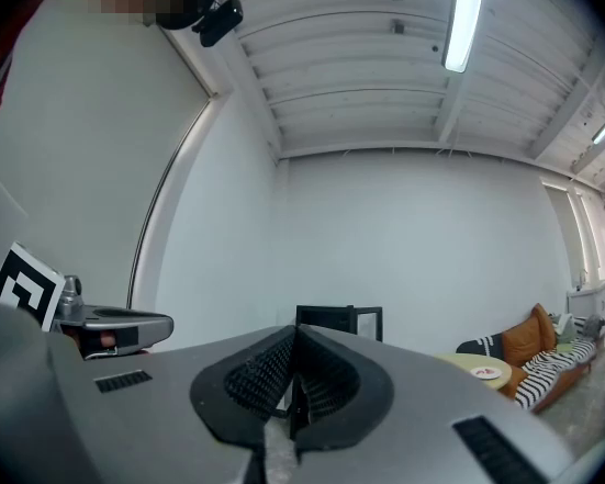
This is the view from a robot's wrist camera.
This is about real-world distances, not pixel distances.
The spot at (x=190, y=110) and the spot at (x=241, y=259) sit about 4.0 ft from each other.
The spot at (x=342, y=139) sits 5.8 ft from the camera.
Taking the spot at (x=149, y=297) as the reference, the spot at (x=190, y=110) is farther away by 1.1 ft.
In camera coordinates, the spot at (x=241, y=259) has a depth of 4.0 ft.
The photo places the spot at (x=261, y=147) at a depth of 5.3 ft.
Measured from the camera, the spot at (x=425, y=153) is 5.5 ft away.
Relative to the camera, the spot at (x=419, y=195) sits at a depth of 5.0 ft.
